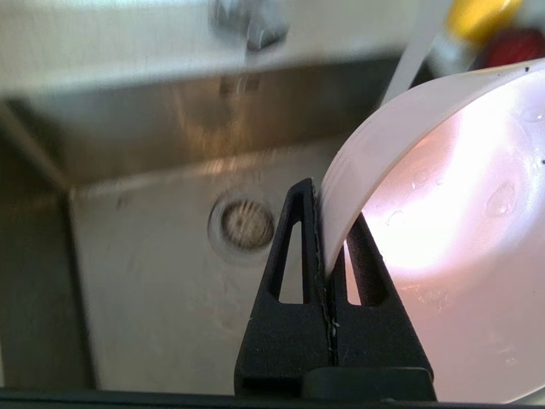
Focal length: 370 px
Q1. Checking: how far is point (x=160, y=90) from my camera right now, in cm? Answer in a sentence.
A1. Seen from the camera, point (x=160, y=90) lies at a depth of 42.1 centimeters.

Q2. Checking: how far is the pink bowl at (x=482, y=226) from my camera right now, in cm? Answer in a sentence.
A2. Seen from the camera, the pink bowl at (x=482, y=226) lies at a depth of 17.4 centimeters.

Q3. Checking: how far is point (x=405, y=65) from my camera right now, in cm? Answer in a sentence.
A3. Seen from the camera, point (x=405, y=65) lies at a depth of 50.4 centimeters.

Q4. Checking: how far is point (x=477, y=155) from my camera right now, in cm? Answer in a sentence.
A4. Seen from the camera, point (x=477, y=155) lies at a depth of 16.0 centimeters.

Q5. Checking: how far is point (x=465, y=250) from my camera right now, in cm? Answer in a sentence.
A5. Seen from the camera, point (x=465, y=250) lies at a depth of 18.1 centimeters.

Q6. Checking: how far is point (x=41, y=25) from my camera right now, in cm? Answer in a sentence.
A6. Seen from the camera, point (x=41, y=25) lies at a depth of 38.4 centimeters.

